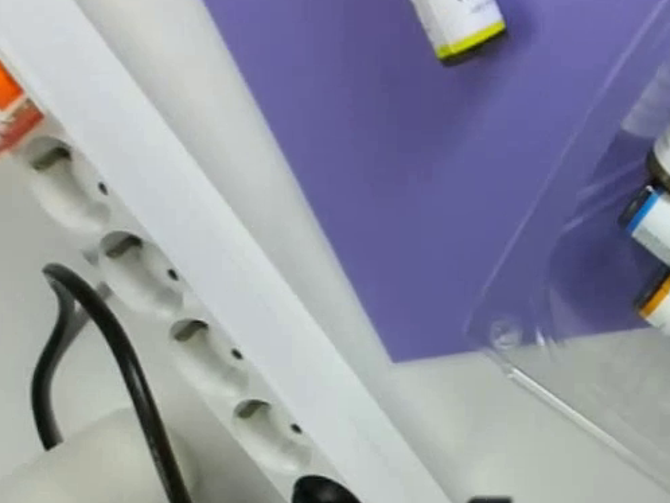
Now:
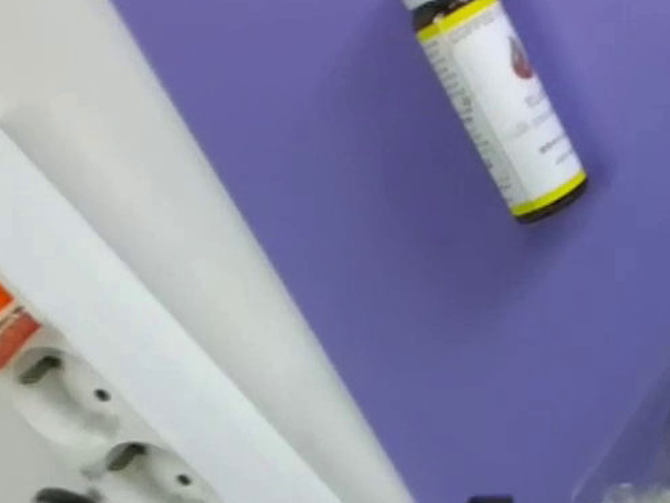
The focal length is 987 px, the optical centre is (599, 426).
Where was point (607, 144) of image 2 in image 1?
[529, 0]
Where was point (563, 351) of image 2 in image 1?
[493, 194]
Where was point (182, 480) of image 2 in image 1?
[171, 275]
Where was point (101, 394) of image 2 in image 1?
[102, 188]
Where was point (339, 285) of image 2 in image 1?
[304, 111]
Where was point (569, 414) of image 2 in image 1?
[499, 255]
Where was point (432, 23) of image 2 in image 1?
out of view
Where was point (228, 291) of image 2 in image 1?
[213, 106]
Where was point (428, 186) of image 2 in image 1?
[377, 24]
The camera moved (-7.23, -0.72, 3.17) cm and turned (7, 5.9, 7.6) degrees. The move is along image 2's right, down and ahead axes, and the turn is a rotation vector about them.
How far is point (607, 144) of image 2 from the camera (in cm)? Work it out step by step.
In image 1: (529, 0)
Lens distortion: small
Corrected for the turn = (529, 0) rotated by (-7, -5.9, -7.6) degrees = (384, 150)
Shift in x = 384 − 607 = -223 px
Pixels from centre = 384 − 599 = -215 px
Depth = (focal length × move right − pixels from centre × move ahead) / shift = (987 × (-7.23) − (-215) × 3.17) / (-223) = (-7136.01 − (-681.55)) / (-223) = -6454.46 / (-223) = 28.9 cm
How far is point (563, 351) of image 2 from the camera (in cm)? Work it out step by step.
In image 1: (493, 194)
Lens distortion: small
Corrected for the turn = (493, 194) rotated by (-7, -5.9, -7.6) degrees = (370, 338)
Shift in x = 370 − 563 = -193 px
Pixels from centre = 370 − 599 = -229 px
Depth = (focal length × move right − pixels from centre × move ahead) / shift = (987 × (-7.23) − (-229) × 3.17) / (-193) = (-7136.01 − (-725.93)) / (-193) = -6410.08 / (-193) = 33.2 cm
